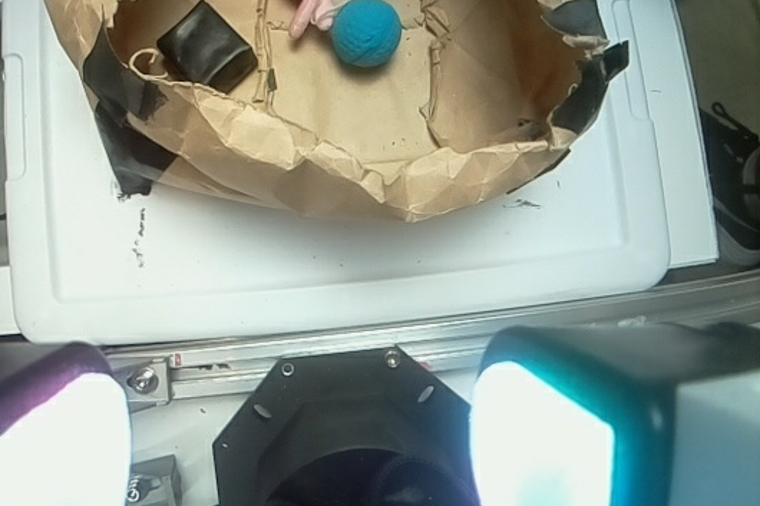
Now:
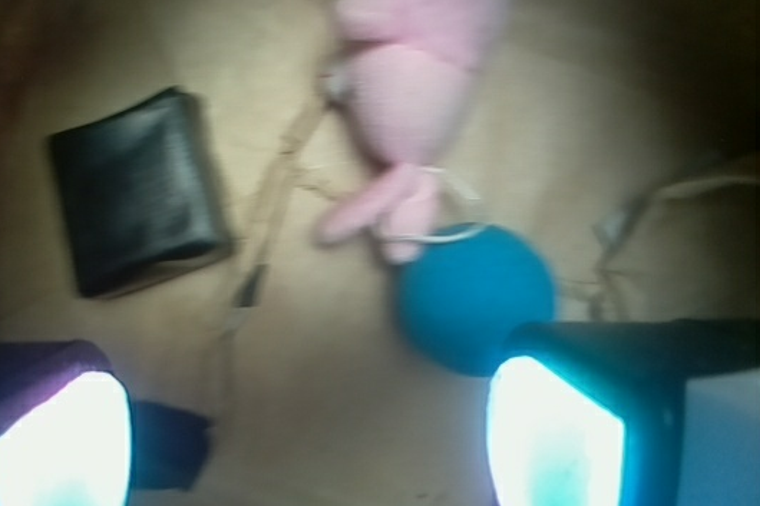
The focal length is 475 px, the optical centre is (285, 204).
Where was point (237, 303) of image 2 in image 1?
[267, 88]
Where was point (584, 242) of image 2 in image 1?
[407, 0]
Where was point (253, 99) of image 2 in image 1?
[234, 2]
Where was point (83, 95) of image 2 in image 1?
[154, 32]
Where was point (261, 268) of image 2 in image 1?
[271, 70]
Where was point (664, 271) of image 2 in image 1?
out of view
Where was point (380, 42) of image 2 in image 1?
out of view
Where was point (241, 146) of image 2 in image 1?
[238, 23]
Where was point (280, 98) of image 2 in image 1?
out of view
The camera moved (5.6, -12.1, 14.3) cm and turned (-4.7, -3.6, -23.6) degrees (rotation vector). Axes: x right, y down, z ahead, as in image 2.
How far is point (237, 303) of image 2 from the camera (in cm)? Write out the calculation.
In image 1: (267, 88)
Lens distortion: small
Without the rotation = (267, 88) rotated by (4.7, 3.6, 23.6) degrees = (353, 55)
Disparity in y = 55 - 303 = -248 px
Pixels from centre = 55 - 204 = -149 px
Depth = (focal length * move down - pixels from centre * move ahead) / disparity = (475 * (-12.1) - (-149) * 14.3) / (-248) = (-5747.5 - (-2130.7)) / (-248) = -3616.8 / (-248) = 14.6 cm
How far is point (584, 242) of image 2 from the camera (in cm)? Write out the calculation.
In image 1: (407, 0)
Lens distortion: too large to triangulate
Estimated depth ≈ 14.1 cm
